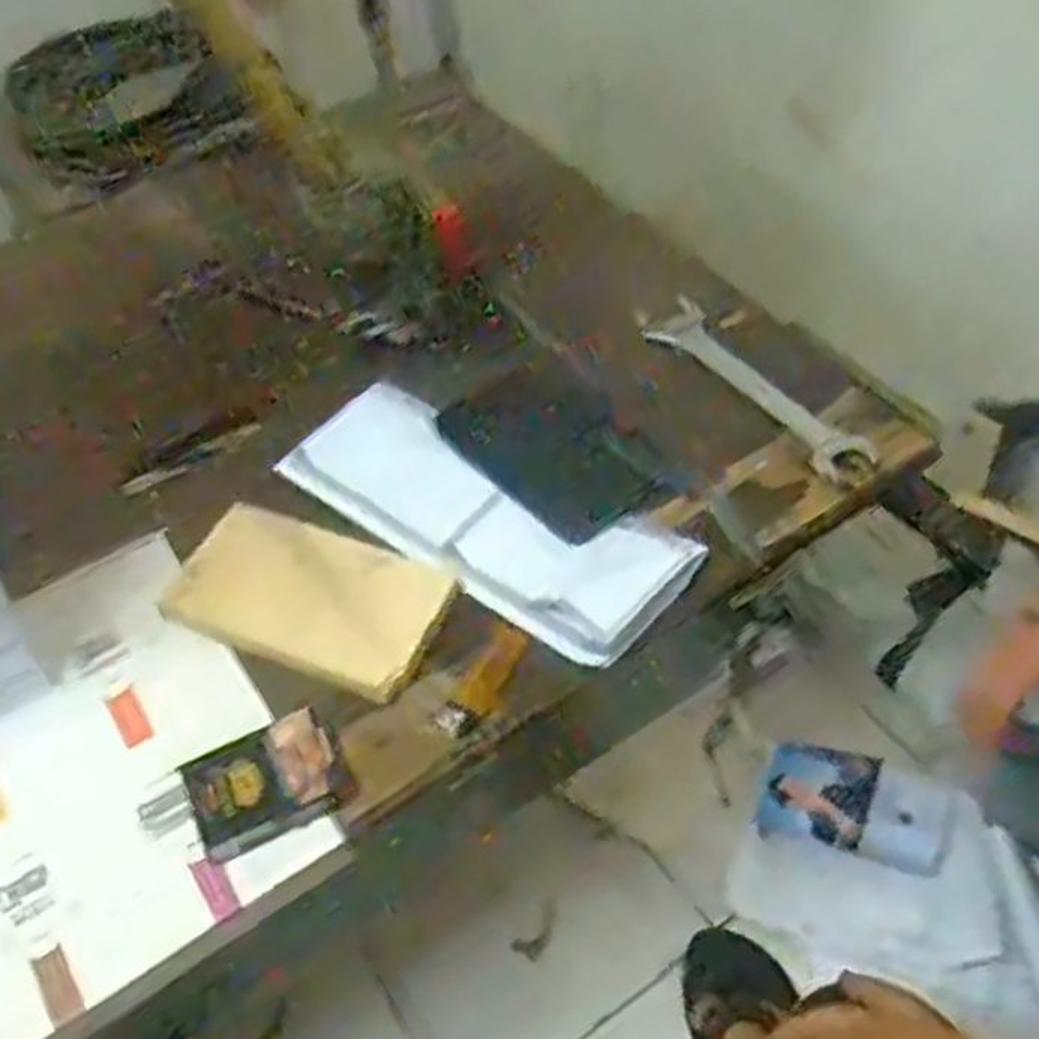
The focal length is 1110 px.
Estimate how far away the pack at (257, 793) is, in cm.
65.1
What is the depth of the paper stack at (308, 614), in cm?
73.4
